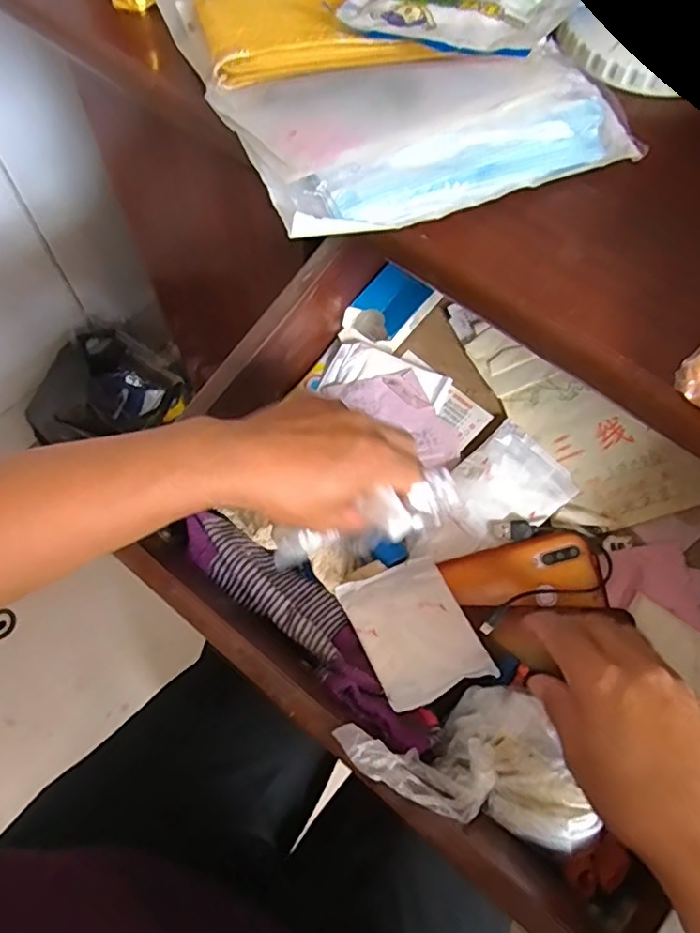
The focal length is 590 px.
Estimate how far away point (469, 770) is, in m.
0.291
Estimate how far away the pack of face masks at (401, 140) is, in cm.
32.5
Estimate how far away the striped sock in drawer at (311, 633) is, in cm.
37.5
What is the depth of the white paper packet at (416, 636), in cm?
38.1
